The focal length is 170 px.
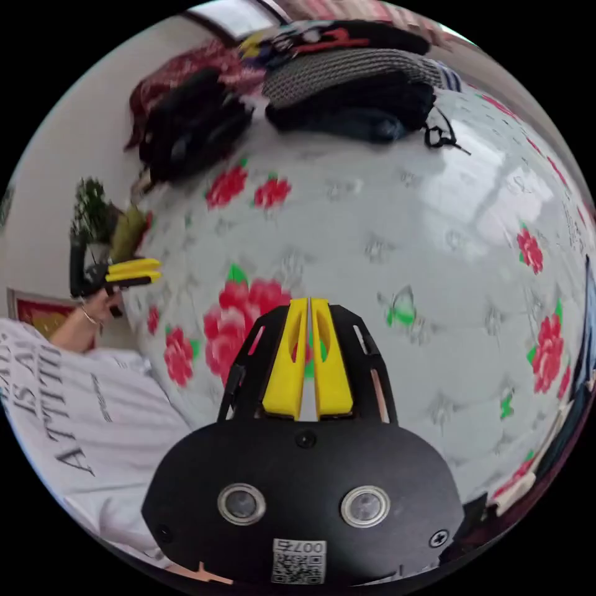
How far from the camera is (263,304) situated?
0.21 m

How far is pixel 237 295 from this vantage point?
0.23 metres

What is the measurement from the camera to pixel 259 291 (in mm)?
218

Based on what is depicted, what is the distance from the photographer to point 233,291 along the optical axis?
23.3cm

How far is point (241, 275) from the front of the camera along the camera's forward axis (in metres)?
0.23

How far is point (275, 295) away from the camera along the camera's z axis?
21.1 centimetres

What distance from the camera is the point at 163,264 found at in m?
0.32
